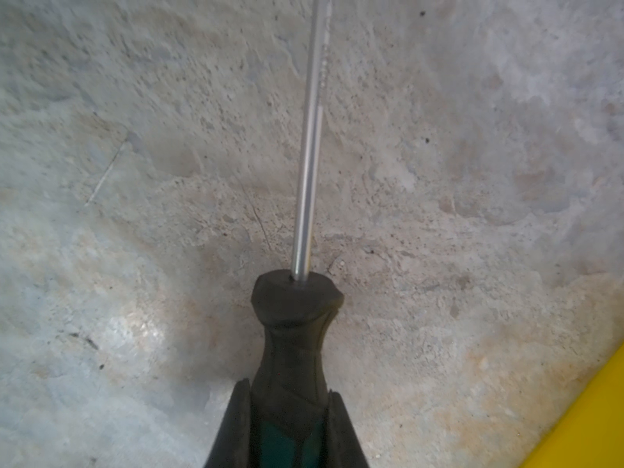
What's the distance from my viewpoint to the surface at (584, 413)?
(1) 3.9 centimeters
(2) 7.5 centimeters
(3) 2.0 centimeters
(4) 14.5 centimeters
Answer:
(4)
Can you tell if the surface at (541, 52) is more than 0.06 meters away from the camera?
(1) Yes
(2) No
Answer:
(1)
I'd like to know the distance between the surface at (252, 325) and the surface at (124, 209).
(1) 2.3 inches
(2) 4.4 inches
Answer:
(1)
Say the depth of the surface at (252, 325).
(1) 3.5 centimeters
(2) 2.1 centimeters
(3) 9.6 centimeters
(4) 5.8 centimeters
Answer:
(3)
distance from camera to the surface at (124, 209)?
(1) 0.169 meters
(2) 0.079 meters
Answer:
(2)
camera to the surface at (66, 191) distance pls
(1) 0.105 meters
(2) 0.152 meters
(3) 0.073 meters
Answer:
(3)
